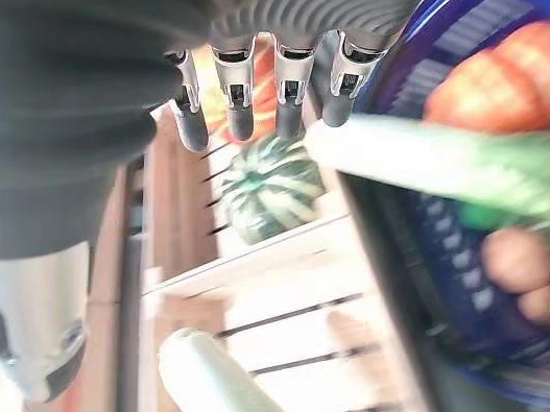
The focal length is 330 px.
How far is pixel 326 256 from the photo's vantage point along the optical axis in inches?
20.58

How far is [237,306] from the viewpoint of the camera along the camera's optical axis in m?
0.628

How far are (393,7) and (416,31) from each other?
18.37 inches

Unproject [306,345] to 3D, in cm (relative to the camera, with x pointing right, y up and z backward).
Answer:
(5.1, -22.9, -53.2)

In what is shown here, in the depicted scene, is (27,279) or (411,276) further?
(411,276)

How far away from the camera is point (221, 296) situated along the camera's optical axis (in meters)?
0.635

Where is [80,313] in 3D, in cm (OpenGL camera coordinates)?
(-4.5, -2.5, -7.5)

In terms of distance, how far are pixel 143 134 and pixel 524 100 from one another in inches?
17.12

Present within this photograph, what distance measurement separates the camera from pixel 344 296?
520mm

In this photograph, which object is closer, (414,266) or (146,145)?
(146,145)

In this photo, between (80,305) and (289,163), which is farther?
(289,163)

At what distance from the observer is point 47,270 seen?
62 millimetres

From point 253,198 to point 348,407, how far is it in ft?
1.117

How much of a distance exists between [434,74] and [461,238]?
243 millimetres

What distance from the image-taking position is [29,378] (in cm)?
6.8

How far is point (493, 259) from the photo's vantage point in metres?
0.431

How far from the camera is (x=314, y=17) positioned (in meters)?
0.078

